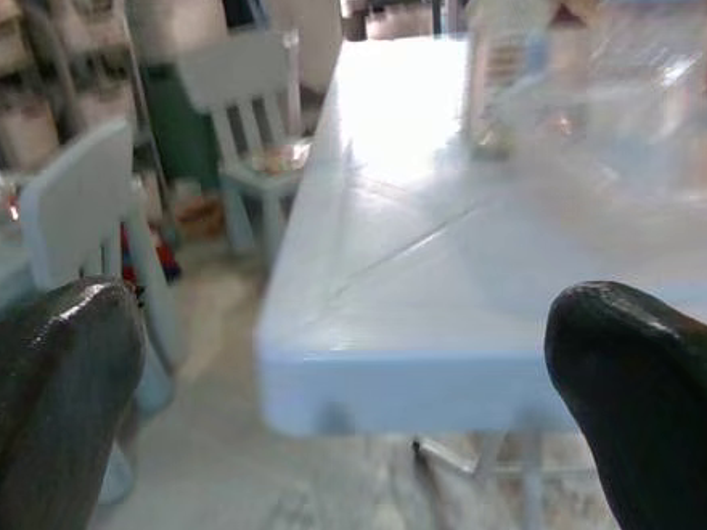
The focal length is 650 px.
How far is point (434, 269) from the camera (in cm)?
32.1
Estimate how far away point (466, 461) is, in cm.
112.7
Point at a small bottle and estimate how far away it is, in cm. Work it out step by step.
Location: (513, 8)
Edges: (470, 37), (547, 40)
Span in pixels = √((547 − 470)² + (40 − 37)²) = 77 px
Real span ≈ 4.8 cm
Distance = focal length × real span / span in pixels = 650 × 4.8 / 77 = 40.5 cm
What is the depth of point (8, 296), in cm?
102.6
